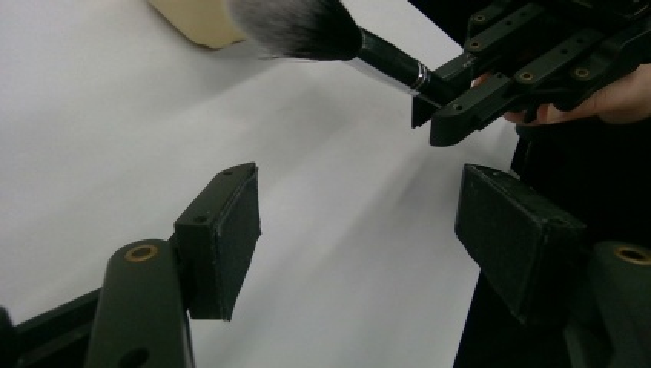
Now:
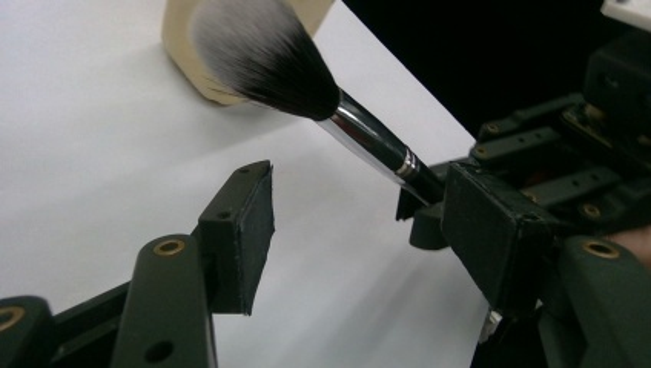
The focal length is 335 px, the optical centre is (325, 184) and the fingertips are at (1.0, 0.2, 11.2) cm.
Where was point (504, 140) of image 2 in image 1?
[493, 27]
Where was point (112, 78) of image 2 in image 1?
[98, 34]
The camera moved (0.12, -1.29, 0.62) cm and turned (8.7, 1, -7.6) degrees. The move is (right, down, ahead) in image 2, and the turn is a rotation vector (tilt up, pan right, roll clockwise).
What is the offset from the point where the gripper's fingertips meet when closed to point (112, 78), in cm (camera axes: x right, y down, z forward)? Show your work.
In image 1: (98, 34)
Lens distortion: small, but there's too little parallax to triangulate reliably
Estimated depth: about 22.2 cm
Right of the camera: about -14.3 cm
Down from the camera: about -7.1 cm
From the fingertips = (right, down, depth) - fingertips = (-14.3, -7.1, 22.2) - (1.0, 0.2, 11.2) = (-15.3, -7.3, 11.0) cm
Would the fingertips close on that exact spot? no
